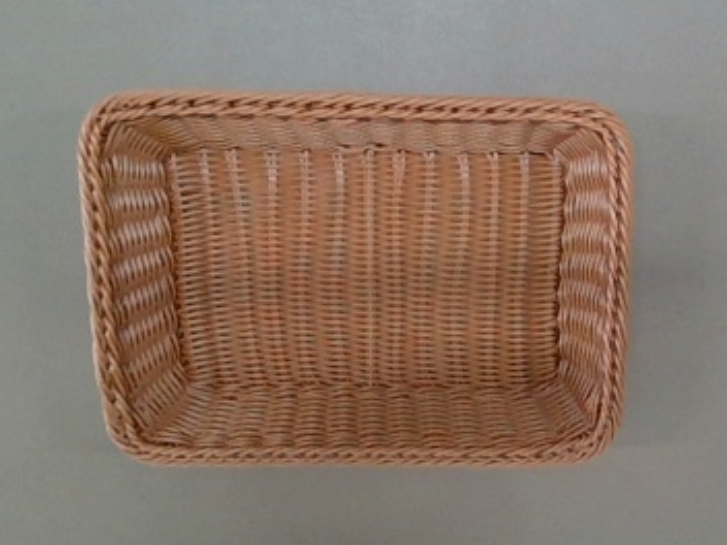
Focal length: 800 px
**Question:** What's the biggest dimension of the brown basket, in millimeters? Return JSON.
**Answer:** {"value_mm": 341}

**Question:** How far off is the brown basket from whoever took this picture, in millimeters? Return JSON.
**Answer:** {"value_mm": 569}

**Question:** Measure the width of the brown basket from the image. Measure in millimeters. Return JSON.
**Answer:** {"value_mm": 240}

